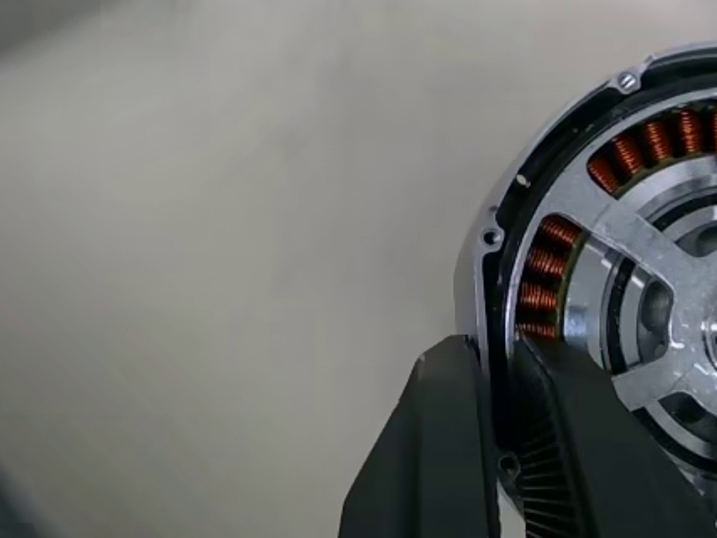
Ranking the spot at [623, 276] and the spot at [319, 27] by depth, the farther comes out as the spot at [319, 27].
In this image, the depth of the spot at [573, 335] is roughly 9.7 cm.
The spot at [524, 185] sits 9.9 cm from the camera.
